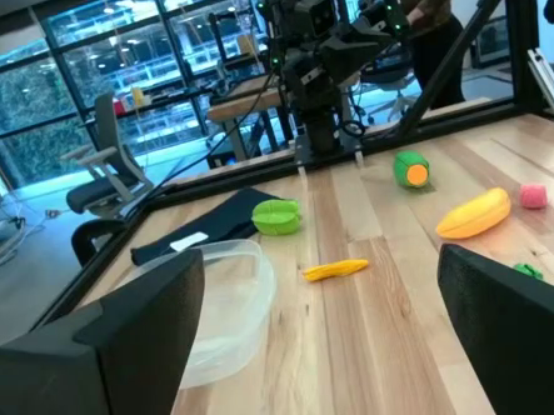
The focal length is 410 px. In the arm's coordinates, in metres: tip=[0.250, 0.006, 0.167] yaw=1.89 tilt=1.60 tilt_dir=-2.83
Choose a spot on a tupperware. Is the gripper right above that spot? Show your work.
Tupperware: at (221, 303)
Going straight down, the gripper lands: below the image
Offset right in the image: about -0.123 m
Offset up in the image: about 0.275 m
Image right, in the arm's axes = (cos(yaw), sin(yaw)) = (cos(1.89), sin(1.89)) = (-0.314, 0.949)
Image up, in the arm's axes = (-sin(yaw), cos(yaw)) = (-0.949, -0.314)
Move = offset right * image right + offset up * image up = -0.123 * (-0.314, 0.949) + 0.275 * (-0.949, -0.314) = (-0.222, -0.203) m
New position = tip + move = (0.250, 0.006) + (-0.222, -0.203) = (0.028, -0.197) m
Length of the move = sqrt((-0.222)^2 + (-0.203)^2) = 0.301 m
Lined up (within 0.02 m)? 0.301 >= 0.02, so no
